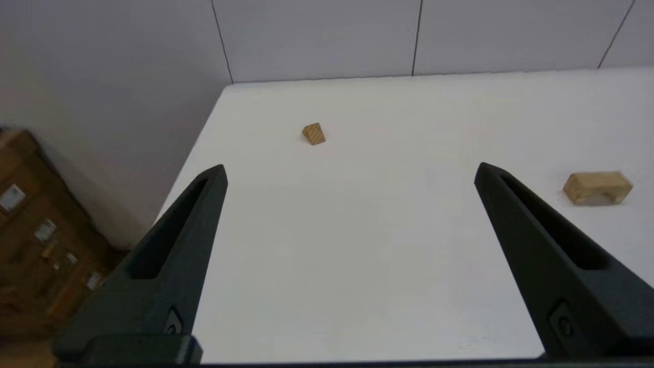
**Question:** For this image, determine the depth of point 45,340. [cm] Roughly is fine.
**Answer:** Approximately 110cm.

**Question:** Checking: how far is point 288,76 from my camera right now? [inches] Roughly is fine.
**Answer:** It's 28in away.

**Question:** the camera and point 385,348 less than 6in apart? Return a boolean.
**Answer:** false

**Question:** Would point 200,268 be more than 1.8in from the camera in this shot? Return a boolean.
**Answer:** true

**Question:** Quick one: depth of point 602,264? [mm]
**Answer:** Looks like 75mm.

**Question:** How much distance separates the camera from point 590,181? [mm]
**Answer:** Estimated at 407mm.

